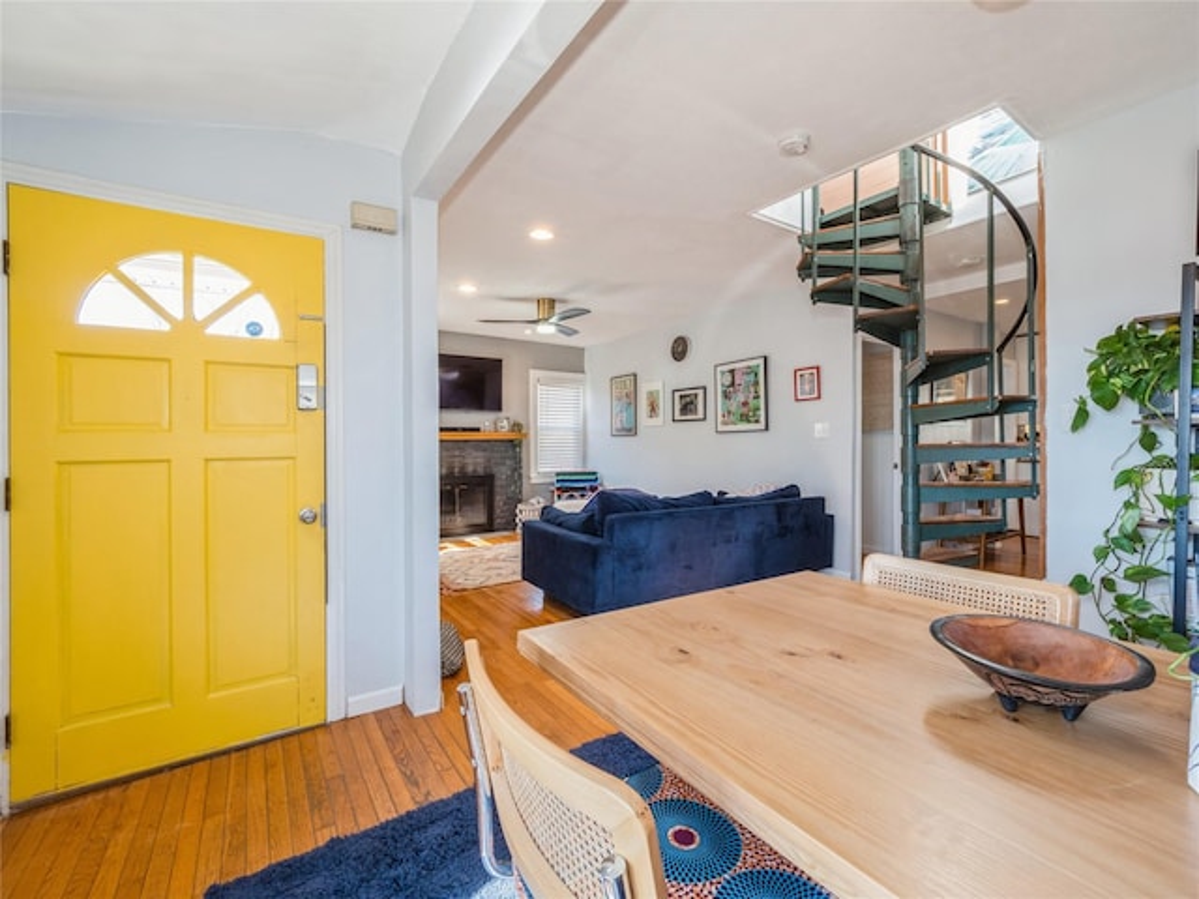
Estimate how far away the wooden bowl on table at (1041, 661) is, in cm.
85.1
